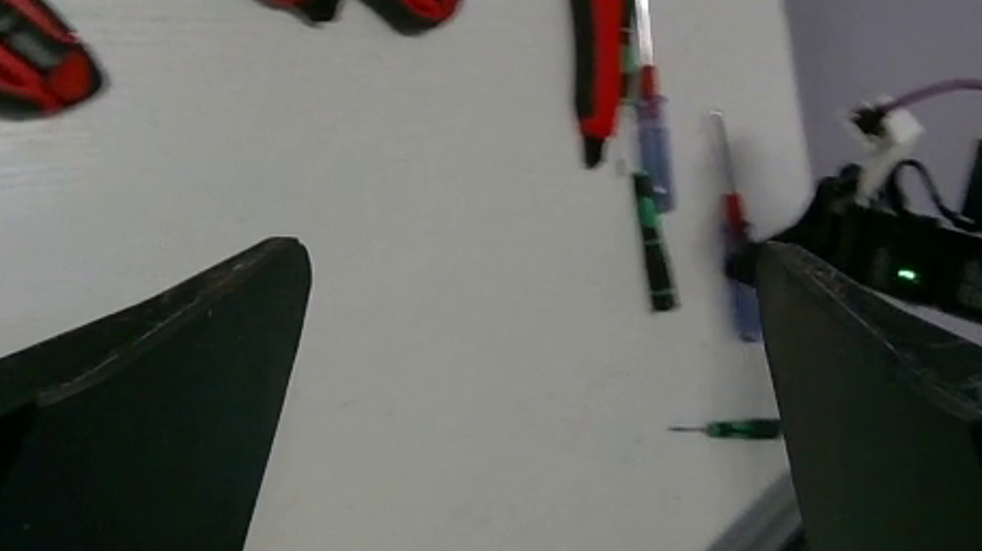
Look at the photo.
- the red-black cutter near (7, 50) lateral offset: left 18 cm
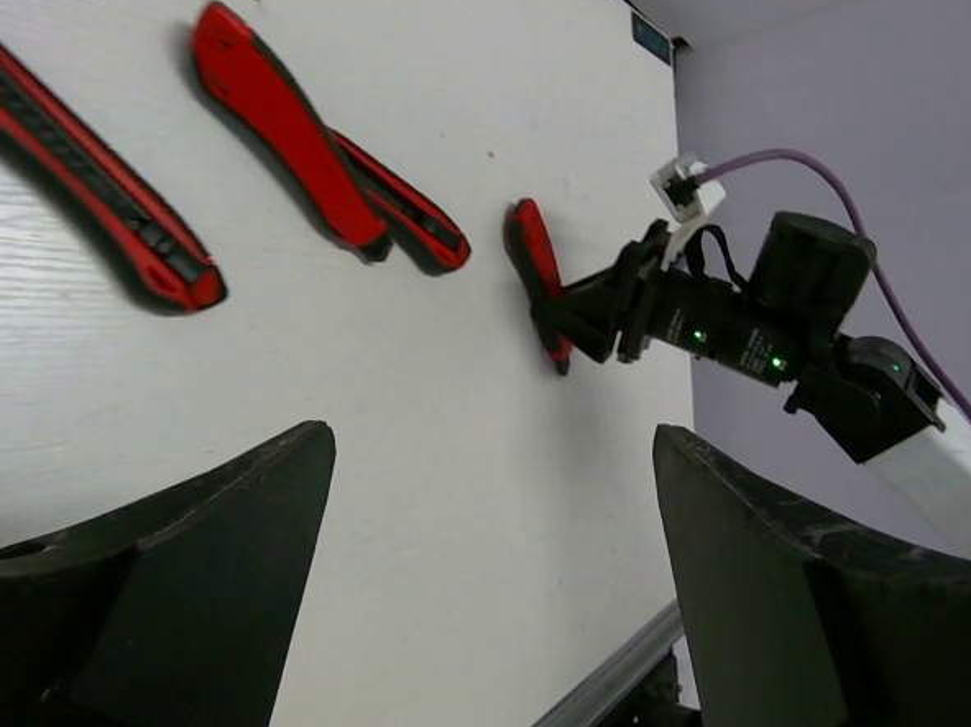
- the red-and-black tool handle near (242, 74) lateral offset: left 13 cm
